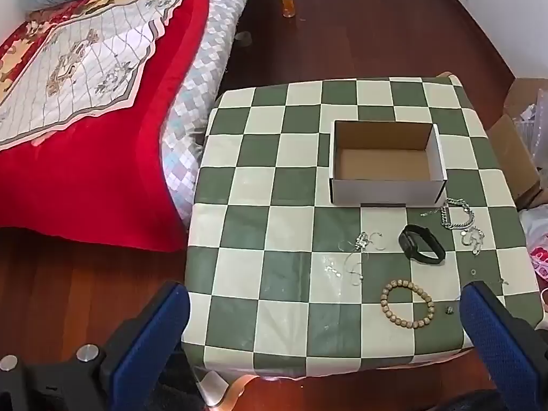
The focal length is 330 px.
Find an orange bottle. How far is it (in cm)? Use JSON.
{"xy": [288, 10], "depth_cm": 166.3}
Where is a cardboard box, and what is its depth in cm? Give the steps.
Pixel: (381, 163)
Opposite edges: (387, 205), (389, 121)
Span in the image = √((389 − 387)² + (205 − 121)²) = 84 px
Physical span ≈ 14.2 cm
Depth = focal length × physical span ÷ span in the image = 330 × 14.2 ÷ 84 = 55.8 cm
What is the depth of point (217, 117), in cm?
65.5
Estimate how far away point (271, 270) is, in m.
0.48
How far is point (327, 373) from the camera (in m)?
0.41
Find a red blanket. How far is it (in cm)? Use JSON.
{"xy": [83, 182], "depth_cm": 58.6}
